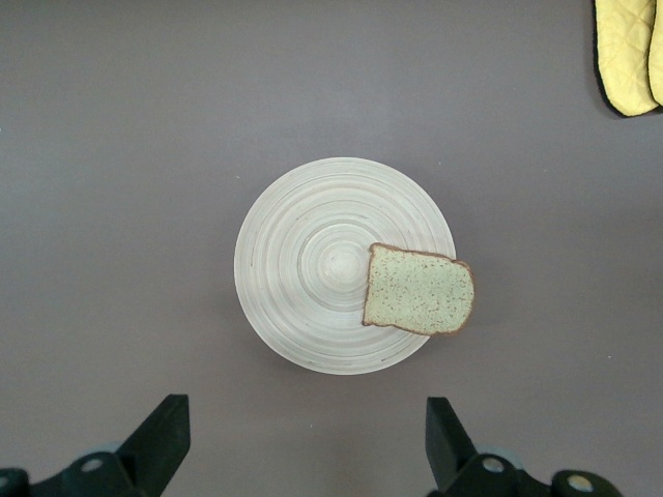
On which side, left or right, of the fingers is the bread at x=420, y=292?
right

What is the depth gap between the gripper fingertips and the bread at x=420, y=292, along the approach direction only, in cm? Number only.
36.7

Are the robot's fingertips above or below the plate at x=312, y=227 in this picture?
below

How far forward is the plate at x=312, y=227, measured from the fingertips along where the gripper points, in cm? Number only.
40.1

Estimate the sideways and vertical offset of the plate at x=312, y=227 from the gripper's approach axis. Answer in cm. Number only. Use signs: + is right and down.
-2.1, -6.3

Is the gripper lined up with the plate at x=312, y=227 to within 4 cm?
no

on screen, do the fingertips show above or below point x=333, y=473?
above

